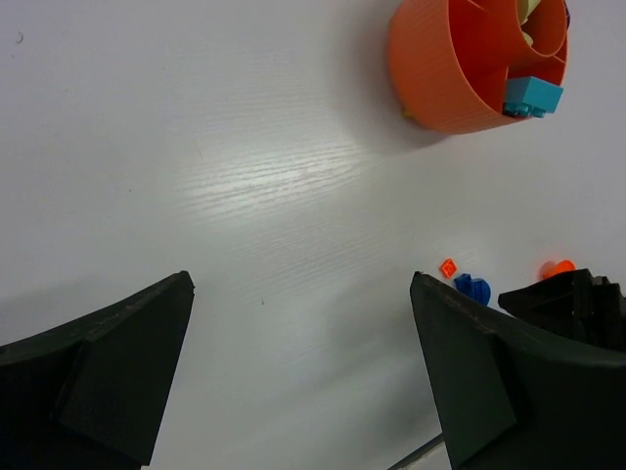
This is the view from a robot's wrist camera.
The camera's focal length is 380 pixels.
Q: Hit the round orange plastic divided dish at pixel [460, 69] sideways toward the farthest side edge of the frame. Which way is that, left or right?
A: Left
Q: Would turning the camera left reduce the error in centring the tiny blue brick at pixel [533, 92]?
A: No
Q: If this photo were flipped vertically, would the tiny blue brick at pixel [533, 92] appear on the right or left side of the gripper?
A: Right
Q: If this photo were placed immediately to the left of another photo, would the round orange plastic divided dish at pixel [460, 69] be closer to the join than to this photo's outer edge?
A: Yes
